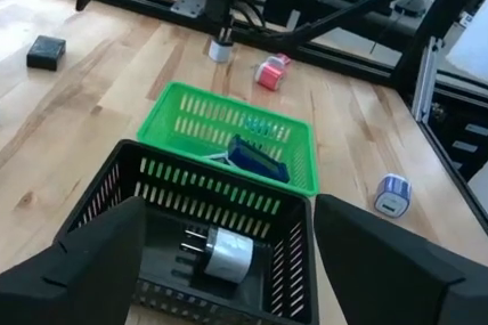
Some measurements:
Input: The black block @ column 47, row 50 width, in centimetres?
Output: 3.7
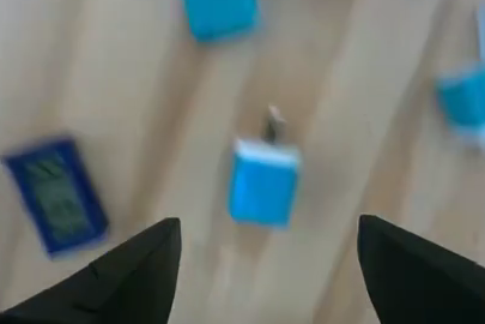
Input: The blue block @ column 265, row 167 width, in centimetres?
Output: 3.2
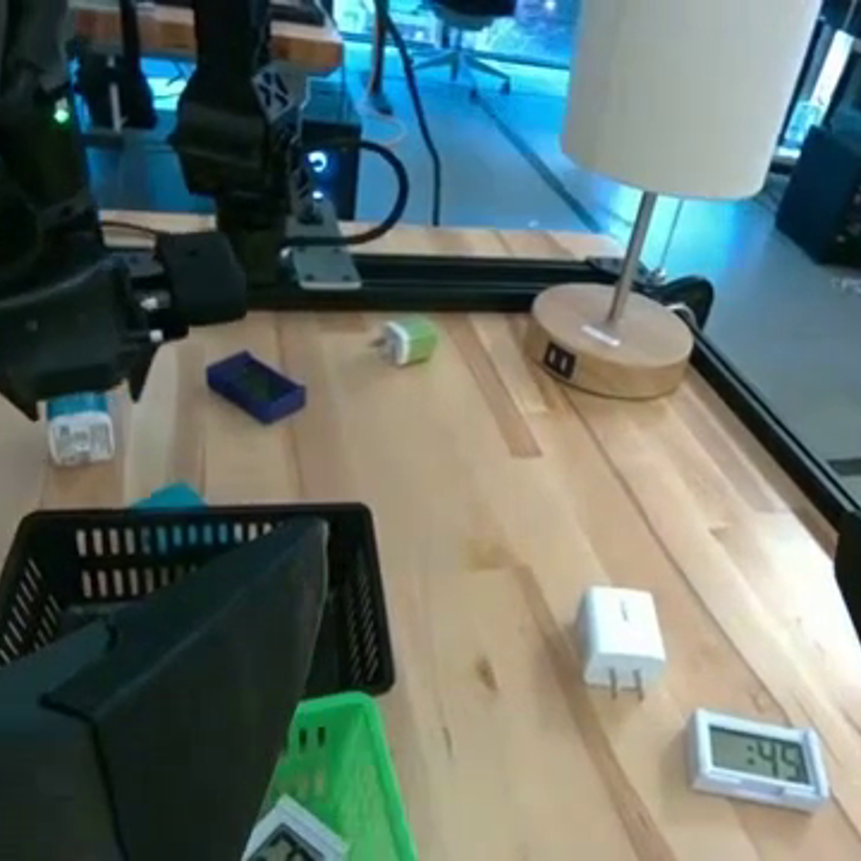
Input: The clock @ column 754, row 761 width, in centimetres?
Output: 3.5
